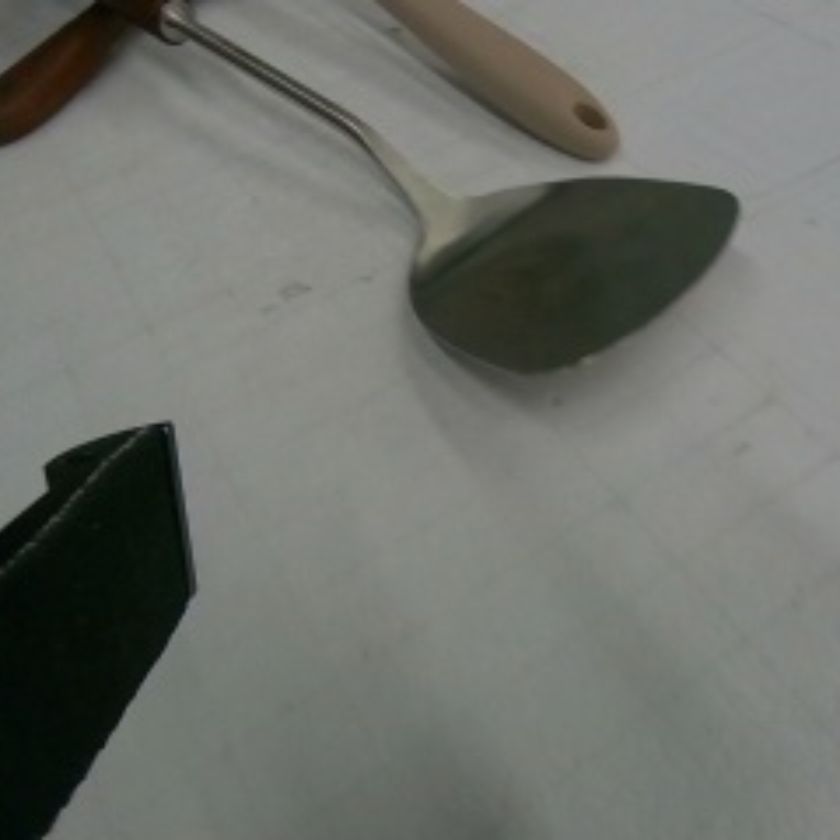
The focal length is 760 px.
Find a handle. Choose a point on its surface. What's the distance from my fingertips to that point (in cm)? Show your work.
Where the fingertips would meet: at (525, 462), depth ≈ 11.2 cm
Handle: at (50, 75), depth ≈ 27.5 cm
Forward = object depth - fingertip depth = 27.5 - 11.2 = 16.3 cm
Right of the fingertips ≈ -16.0 cm
Down from the fingertips ≈ -13.2 cm
Straight-line distance = √(forward² + right² + down²) = √(16.3² + (-16.0)² + (-13.2)²) = 26.4 cm
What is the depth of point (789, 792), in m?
0.13
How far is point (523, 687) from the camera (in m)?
0.15
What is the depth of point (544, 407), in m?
0.18
